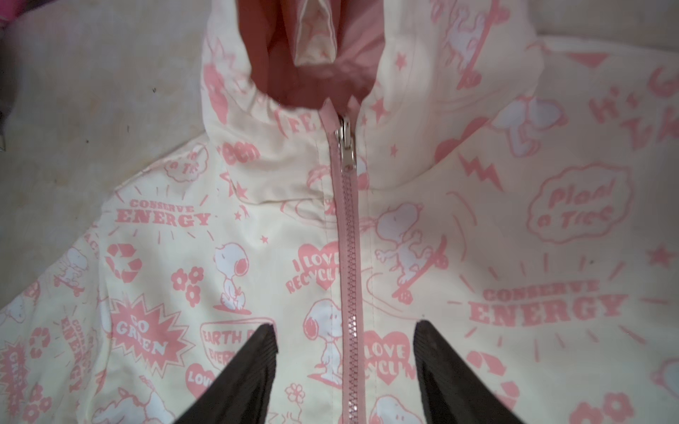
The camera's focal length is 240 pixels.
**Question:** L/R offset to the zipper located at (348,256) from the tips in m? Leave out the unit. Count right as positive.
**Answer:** 0.004

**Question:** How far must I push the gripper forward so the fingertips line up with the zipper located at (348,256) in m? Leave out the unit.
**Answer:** 0.065

